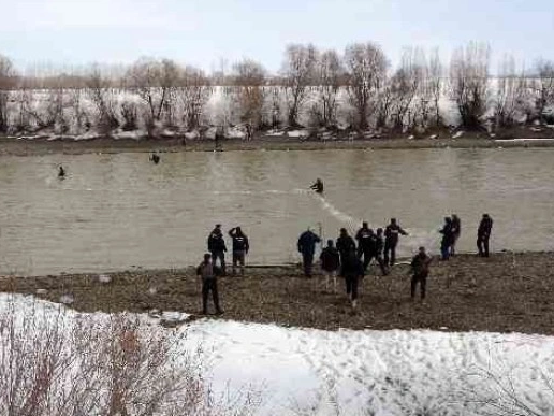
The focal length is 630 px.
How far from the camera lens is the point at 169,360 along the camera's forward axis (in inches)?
443

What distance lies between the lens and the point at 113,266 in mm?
19498

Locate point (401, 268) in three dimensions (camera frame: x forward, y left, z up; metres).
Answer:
(17.76, -3.50, -1.70)

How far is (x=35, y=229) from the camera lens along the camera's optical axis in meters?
24.3

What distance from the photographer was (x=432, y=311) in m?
14.2

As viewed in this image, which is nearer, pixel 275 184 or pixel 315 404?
pixel 315 404

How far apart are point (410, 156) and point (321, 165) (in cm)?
853

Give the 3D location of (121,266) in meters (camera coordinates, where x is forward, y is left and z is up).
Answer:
(19.48, 4.81, -1.80)

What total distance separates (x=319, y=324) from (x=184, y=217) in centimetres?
1365

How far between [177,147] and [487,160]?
27806mm

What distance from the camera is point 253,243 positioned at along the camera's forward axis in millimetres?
21497

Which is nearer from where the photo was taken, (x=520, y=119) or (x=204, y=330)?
(x=204, y=330)

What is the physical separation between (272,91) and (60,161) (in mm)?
34252

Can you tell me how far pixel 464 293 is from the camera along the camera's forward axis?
15.4 metres

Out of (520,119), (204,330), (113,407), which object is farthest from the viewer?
(520,119)

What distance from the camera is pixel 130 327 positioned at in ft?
37.1

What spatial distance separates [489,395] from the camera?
11028 millimetres

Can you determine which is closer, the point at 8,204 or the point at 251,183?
the point at 8,204

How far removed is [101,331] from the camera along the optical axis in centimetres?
1150

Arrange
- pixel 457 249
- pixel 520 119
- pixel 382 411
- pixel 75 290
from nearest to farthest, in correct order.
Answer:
pixel 382 411
pixel 75 290
pixel 457 249
pixel 520 119

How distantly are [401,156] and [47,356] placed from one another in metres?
44.1

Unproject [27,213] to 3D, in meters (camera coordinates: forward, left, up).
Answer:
(27.23, 10.82, -0.23)

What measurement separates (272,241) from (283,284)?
5.56 metres
